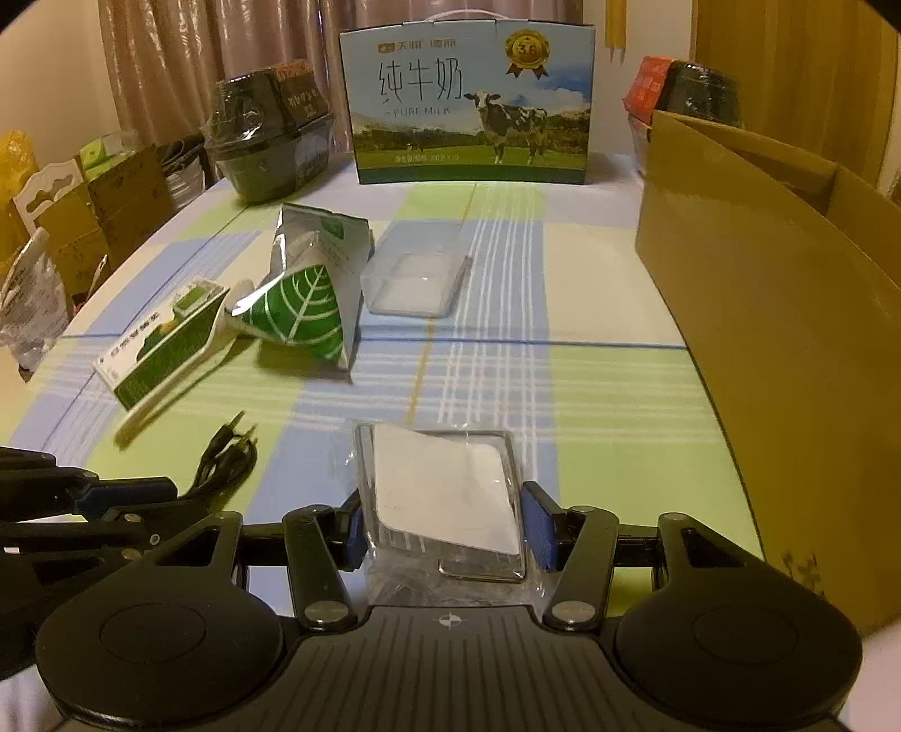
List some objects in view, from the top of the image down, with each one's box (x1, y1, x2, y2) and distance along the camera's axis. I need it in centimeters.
1. black plastic food container: [204, 61, 333, 203], 38.1 cm
2. black plastic food container: [655, 61, 742, 127], 30.0 cm
3. brown cardboard box: [87, 146, 174, 269], 85.8 cm
4. green silver snack bag: [230, 204, 373, 370], 24.6 cm
5. clear plastic case: [361, 239, 470, 317], 30.9 cm
6. green white small box: [93, 278, 228, 410], 23.7 cm
7. white plastic spoon: [114, 279, 254, 443], 25.7 cm
8. black cable: [182, 411, 257, 505], 19.9 cm
9. clear plastic case: [353, 423, 541, 606], 10.8 cm

